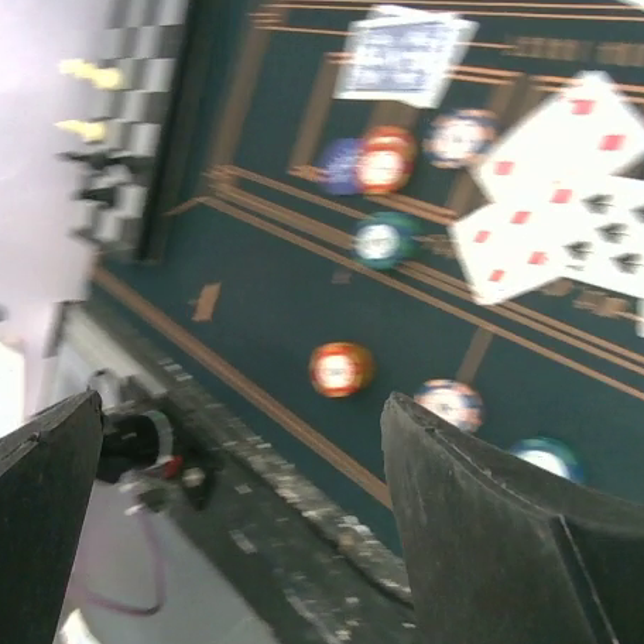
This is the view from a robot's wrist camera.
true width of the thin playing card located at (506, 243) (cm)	6.2
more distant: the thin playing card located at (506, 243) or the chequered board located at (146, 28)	chequered board
